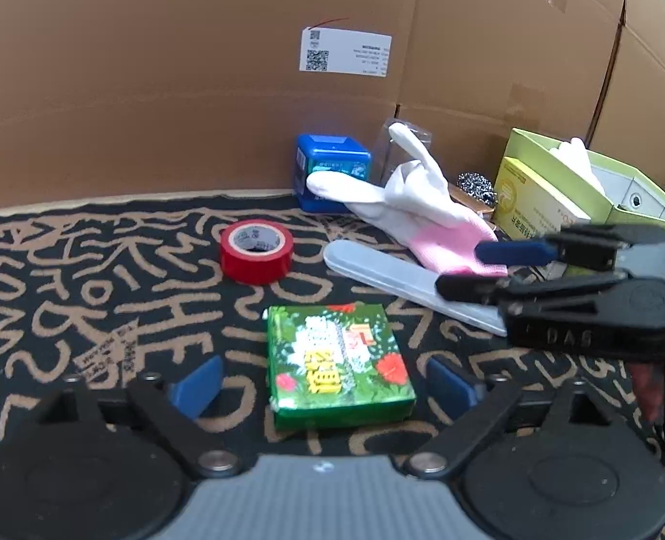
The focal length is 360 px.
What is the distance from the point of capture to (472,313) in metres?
0.214

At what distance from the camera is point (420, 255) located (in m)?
0.265

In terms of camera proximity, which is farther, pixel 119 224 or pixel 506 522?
pixel 119 224

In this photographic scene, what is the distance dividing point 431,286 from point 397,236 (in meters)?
0.067

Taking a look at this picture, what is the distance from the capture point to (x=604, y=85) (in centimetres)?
35.1

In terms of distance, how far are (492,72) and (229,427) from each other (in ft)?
1.271

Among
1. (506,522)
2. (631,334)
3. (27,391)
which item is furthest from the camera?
(27,391)

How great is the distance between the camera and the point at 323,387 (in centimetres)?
14.4

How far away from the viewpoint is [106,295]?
0.185m

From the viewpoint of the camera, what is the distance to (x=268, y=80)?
265 millimetres

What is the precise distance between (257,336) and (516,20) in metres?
0.388

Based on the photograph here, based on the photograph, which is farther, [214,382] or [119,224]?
[119,224]

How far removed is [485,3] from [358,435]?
37.8 cm

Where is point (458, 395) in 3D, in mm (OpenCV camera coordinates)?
(41, 41, 109)

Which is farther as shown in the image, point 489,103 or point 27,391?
point 489,103

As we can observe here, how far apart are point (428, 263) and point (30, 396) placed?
0.869 ft

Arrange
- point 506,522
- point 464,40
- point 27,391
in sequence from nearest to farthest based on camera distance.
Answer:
point 506,522 < point 27,391 < point 464,40

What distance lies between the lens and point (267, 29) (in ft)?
0.779

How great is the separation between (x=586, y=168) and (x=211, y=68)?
398 mm

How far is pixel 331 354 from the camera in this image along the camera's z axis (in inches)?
6.22

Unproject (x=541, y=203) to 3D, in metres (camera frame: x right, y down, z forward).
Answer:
(0.185, -0.059, 0.278)

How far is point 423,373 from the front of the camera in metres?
0.181

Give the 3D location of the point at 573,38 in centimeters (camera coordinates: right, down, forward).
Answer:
(29.5, -28.2, 29.6)
